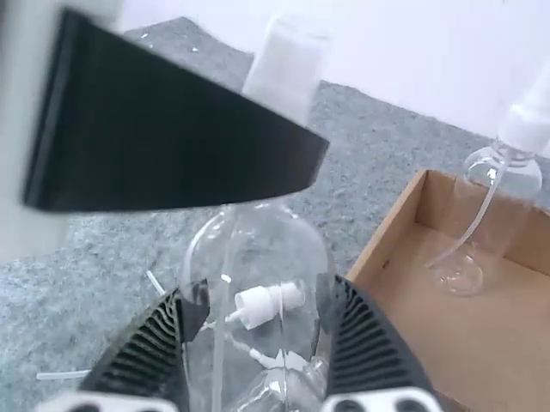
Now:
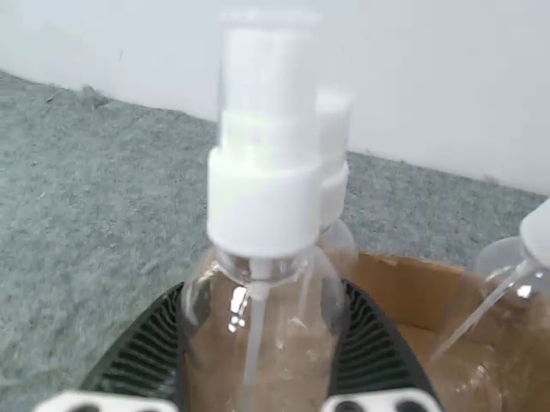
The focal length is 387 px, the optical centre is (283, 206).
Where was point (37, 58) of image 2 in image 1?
[247, 32]
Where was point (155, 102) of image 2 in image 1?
[336, 79]
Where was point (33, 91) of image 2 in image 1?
[239, 57]
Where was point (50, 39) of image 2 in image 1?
[263, 18]
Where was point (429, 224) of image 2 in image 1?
out of view
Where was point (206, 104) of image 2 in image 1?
[381, 85]
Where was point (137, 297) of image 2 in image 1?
[330, 210]
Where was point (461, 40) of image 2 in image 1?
out of view
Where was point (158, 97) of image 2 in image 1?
[339, 75]
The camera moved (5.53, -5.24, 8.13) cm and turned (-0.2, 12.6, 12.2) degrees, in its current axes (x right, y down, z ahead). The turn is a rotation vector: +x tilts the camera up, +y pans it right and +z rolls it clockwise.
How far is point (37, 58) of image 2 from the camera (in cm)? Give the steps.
Same point in image 1: (247, 32)
Lens distortion: small
With the camera's turn undone = (247, 32) rotated by (0.2, -12.6, -12.2) degrees = (119, 42)
Disparity in x = 119 - 37 = 82 px
Pixels from centre = 119 - 283 = -164 px
Depth = (focal length · move right - pixels from centre · move ahead) / disparity = (387 · 5.53 - (-164) · 8.13) / 82 = (2140.11 - (-1333.32)) / 82 = 3473.43 / 82 = 42.4 cm
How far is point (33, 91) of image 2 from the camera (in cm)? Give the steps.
Same point in image 1: (239, 57)
Lens distortion: small
With the camera's turn undone = (239, 57) rotated by (0.2, -12.6, -12.2) degrees = (116, 69)
Disparity in x = 116 - 33 = 83 px
Pixels from centre = 116 - 283 = -167 px
Depth = (focal length · move right - pixels from centre · move ahead) / disparity = (387 · 5.53 - (-167) · 8.13) / 83 = (2140.11 - (-1357.71)) / 83 = 3497.82 / 83 = 42.1 cm
